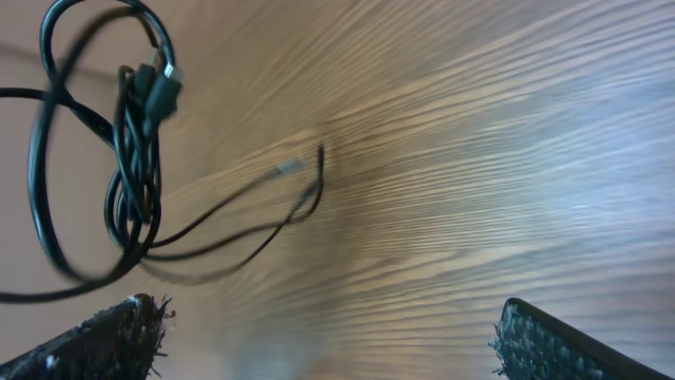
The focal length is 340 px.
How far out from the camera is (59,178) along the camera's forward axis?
84.1 centimetres

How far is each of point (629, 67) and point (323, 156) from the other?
27.5cm

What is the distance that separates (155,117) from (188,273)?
49.6 centimetres

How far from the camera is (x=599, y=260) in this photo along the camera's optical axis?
0.226m

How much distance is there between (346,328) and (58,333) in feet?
2.584

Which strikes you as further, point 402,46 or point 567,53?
point 402,46

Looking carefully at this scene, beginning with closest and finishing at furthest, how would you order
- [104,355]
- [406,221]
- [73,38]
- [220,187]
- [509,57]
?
[104,355]
[509,57]
[406,221]
[220,187]
[73,38]

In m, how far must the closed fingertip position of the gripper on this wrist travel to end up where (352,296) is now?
0.279

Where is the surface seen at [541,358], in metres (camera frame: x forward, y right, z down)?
(0.076, 0.047, 0.038)

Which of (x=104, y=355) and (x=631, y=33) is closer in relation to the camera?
(x=104, y=355)

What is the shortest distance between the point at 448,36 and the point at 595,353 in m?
0.296

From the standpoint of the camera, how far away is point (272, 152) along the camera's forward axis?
18.18 inches

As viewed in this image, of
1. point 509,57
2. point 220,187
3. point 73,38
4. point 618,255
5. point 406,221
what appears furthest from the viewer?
point 73,38

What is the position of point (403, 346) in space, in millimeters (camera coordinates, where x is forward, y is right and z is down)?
(319, 64, 148)

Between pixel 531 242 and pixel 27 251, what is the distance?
0.991 m

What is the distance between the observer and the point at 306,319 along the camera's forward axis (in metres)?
0.407

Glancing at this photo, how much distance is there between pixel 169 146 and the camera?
2.257 feet

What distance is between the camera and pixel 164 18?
2.397 ft

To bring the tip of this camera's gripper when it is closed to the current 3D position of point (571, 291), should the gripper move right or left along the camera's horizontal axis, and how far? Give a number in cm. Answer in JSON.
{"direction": "right", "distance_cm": 16.4}

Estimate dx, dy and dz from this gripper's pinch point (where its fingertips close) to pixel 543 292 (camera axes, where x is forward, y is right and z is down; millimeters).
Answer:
(151, 152, 41)

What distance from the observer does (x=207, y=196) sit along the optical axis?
576 mm

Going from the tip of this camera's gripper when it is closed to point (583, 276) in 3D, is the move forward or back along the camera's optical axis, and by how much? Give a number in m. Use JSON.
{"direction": "forward", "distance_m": 0.136}

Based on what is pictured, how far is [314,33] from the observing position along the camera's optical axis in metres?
0.418

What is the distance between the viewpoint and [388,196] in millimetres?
338

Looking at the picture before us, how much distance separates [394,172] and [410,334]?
15.1 centimetres

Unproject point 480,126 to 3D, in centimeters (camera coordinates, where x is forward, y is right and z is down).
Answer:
(28.1, 12.0, -5.1)

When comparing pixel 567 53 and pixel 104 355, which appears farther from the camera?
pixel 567 53
